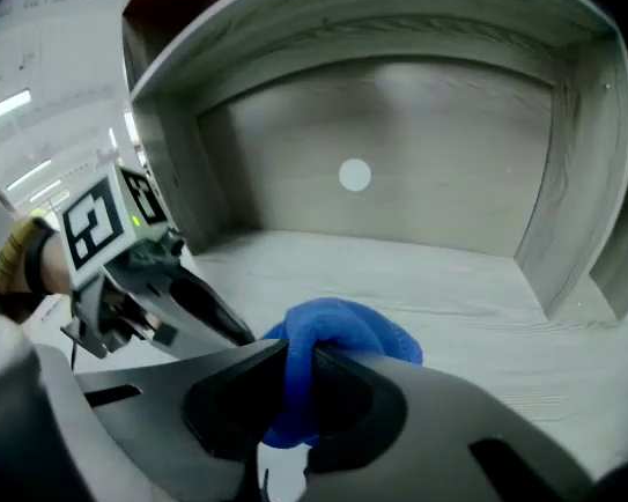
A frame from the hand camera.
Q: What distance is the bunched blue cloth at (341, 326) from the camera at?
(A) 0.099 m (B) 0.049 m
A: A
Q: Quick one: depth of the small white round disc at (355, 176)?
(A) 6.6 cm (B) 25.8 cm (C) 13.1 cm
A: B
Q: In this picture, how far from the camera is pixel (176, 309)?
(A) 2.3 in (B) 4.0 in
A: B
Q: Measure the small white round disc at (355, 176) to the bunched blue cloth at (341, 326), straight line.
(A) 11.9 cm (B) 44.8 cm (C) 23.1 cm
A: C
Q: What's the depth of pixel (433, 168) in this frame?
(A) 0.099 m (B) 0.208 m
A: B
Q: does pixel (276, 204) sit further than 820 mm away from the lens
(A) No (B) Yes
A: A
